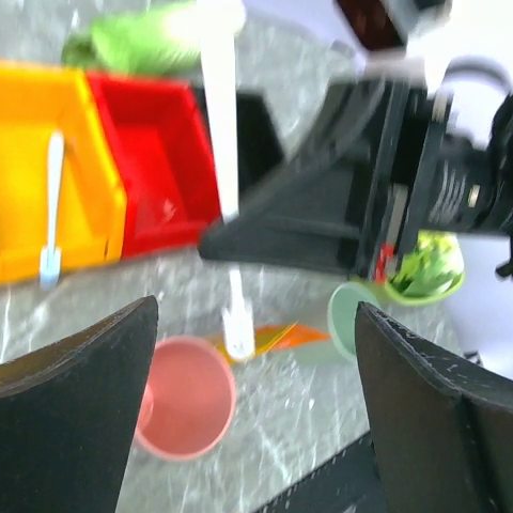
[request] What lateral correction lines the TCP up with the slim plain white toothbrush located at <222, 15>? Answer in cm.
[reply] Left by 1.6 centimetres
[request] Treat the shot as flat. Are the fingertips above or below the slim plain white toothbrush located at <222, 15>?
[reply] Below
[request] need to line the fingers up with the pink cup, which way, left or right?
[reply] Left
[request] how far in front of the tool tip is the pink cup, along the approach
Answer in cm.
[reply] 6.0 centimetres
